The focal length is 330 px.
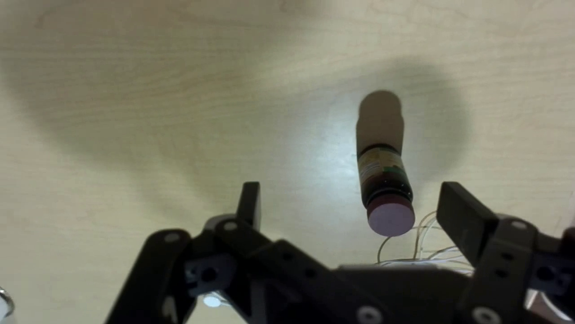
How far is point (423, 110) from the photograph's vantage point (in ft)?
1.087

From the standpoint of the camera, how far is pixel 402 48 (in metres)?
0.302

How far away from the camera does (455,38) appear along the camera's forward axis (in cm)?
29.3

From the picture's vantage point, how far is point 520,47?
291mm

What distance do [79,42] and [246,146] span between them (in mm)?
194

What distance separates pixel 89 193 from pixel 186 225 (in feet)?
0.437

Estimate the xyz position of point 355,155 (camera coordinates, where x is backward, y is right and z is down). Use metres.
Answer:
(-0.368, 0.076, -0.008)

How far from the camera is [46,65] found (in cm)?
34.8

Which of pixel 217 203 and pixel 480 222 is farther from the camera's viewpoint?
pixel 217 203

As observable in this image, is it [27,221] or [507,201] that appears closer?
[507,201]

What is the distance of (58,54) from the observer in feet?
1.116

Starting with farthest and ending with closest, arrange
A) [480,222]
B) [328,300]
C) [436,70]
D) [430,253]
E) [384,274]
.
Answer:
[430,253], [436,70], [480,222], [384,274], [328,300]

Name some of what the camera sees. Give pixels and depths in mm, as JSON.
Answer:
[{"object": "bottle", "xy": [384, 178], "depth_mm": 305}]

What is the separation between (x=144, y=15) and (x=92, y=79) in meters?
0.098

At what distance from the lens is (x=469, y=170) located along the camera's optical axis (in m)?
0.364

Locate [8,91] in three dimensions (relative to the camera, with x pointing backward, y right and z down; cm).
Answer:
(-37.1, -31.1, -7.8)

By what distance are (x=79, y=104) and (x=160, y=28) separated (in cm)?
14.0

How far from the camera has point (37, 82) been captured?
361 millimetres
